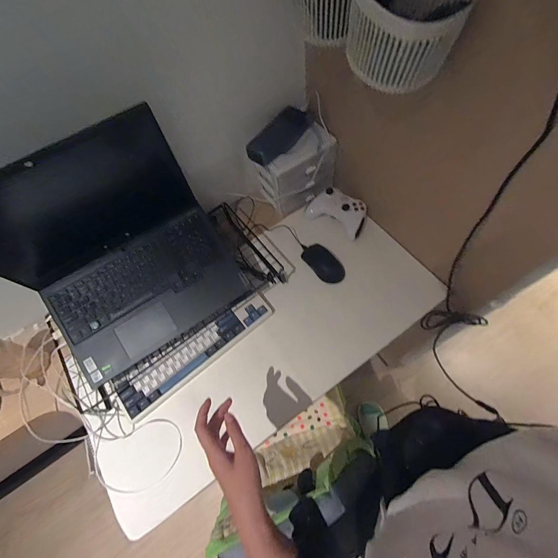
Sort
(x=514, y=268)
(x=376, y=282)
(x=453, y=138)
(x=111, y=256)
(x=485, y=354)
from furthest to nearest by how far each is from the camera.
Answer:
1. (x=485, y=354)
2. (x=376, y=282)
3. (x=111, y=256)
4. (x=514, y=268)
5. (x=453, y=138)

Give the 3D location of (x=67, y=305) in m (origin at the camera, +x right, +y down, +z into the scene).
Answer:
(-0.420, 0.053, 0.580)

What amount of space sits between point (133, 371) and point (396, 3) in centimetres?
75.5

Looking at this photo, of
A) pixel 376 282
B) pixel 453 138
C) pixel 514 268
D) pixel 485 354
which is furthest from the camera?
pixel 485 354

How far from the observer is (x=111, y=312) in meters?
0.59

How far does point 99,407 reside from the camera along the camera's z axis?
0.59m

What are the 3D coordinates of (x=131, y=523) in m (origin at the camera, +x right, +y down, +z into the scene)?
(-0.276, 0.458, 0.547)

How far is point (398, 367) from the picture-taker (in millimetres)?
1343

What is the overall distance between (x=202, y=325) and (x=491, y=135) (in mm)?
616

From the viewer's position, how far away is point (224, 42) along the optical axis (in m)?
0.62

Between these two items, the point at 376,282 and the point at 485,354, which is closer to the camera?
the point at 376,282

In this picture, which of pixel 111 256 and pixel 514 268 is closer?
pixel 514 268

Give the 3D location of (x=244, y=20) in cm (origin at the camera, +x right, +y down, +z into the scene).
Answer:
(-7.2, -53.7, 60.6)

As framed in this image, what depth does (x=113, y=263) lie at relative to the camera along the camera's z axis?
60.4 centimetres

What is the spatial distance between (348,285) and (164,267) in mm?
416

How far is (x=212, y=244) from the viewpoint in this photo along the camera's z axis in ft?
2.04

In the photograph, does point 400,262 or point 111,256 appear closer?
point 111,256

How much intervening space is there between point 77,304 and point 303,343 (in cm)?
47.1

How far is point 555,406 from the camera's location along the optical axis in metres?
1.23

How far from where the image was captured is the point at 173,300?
60.2 cm

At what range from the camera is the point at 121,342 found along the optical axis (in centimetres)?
57.9

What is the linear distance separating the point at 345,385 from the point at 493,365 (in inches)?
26.97

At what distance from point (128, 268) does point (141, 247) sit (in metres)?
0.05
